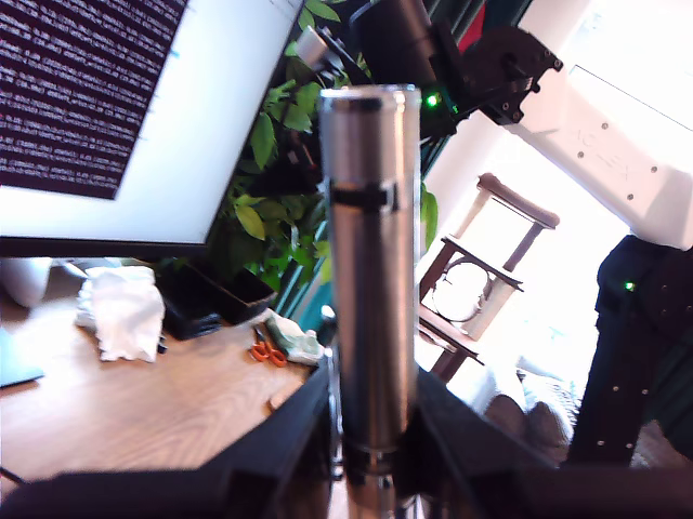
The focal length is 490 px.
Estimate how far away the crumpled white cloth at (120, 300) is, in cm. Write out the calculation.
Actual size ~ 10.9 cm
Opposite edges: (119, 360), (121, 266)
Size in pixels = sqrt((121 - 119)**2 + (360 - 266)**2) = 94 px
Depth = focal length * actual size / size in pixels = 490 * 10.9 / 94 = 56.8 cm
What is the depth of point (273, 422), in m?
0.096
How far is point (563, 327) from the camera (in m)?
3.404
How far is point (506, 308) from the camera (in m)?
2.715
